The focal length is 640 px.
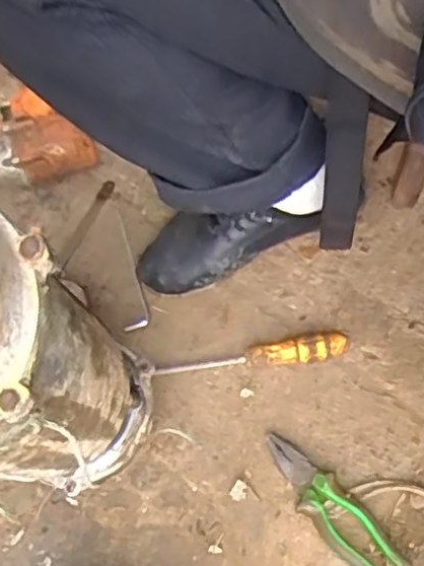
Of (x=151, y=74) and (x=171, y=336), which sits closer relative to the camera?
(x=151, y=74)

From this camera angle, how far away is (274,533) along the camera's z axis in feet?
1.969

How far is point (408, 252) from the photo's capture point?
2.427ft

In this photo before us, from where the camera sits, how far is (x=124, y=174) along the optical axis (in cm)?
81.8

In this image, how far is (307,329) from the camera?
0.713 meters

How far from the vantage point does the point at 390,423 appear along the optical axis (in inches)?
25.33

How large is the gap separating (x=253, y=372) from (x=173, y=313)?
0.379 feet

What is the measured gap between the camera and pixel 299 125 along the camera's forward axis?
0.627 metres

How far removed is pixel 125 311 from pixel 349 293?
248mm

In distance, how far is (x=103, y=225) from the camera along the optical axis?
78.8cm

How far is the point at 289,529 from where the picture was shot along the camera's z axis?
1.969 feet

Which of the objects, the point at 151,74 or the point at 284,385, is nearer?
the point at 151,74

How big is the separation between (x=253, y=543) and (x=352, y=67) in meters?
0.424

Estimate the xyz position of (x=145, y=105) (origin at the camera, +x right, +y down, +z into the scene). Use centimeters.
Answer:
(-4.7, -12.9, 55.8)

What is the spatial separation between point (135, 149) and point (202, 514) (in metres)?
0.341

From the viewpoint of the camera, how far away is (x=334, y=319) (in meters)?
0.713

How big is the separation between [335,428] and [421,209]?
291mm

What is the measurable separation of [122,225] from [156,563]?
37.9cm

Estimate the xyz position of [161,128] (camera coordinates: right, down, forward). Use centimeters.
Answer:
(-3.7, -11.9, 58.4)

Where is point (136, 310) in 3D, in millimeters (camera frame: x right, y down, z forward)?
(-79, 36, 731)
